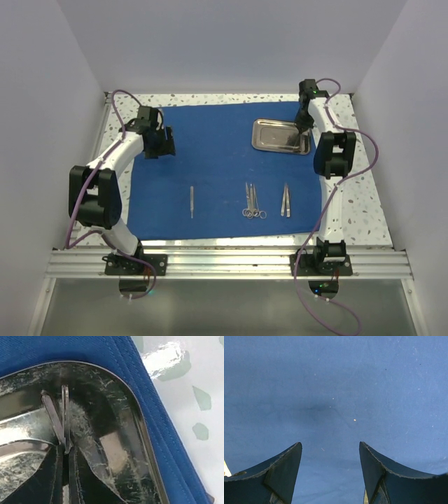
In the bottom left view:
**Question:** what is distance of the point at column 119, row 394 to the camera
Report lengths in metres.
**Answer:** 0.142 metres.

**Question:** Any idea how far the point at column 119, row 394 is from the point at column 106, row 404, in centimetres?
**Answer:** 0.7 centimetres.

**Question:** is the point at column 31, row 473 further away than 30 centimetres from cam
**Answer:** No.

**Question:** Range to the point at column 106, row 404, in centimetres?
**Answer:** 14.3 centimetres.

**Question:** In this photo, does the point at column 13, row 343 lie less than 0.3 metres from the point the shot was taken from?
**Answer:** Yes.

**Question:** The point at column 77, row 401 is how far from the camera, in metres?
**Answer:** 0.141 metres.

